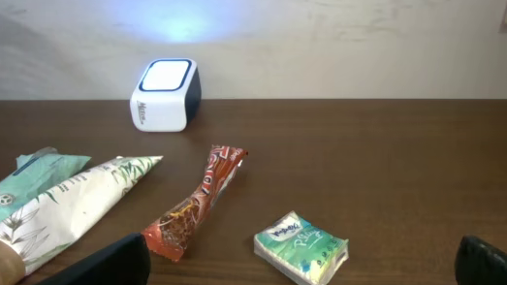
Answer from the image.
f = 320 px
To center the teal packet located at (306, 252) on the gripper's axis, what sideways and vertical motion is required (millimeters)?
You'd move 5 millimeters to the right and 132 millimeters down.

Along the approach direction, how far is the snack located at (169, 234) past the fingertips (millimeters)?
Roughly 165 millimeters ahead of the tips.

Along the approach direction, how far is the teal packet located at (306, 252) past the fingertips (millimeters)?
Roughly 132 millimeters ahead of the tips.

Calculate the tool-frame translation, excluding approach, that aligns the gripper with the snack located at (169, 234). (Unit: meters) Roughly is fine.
To center the snack located at (169, 234) on the tool axis, the gripper moves 0.13 meters to the left and 0.14 meters down.

